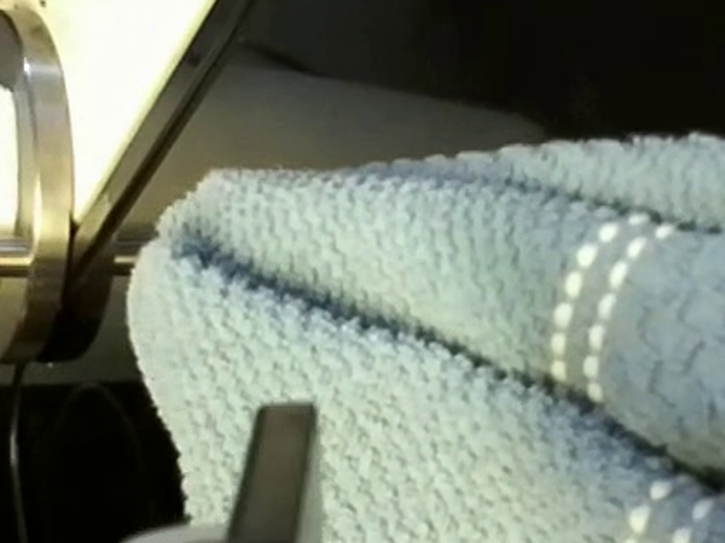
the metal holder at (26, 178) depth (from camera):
55.9 centimeters.
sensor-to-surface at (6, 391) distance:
66.4 centimeters.
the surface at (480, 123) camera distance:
29.1 centimeters.
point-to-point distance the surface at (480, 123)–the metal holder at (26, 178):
31.8 centimeters.
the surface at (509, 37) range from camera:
28.0 centimeters.
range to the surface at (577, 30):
25.9 centimeters.
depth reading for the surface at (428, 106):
31.0 centimeters.
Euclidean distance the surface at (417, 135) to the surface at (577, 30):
6.6 centimeters.
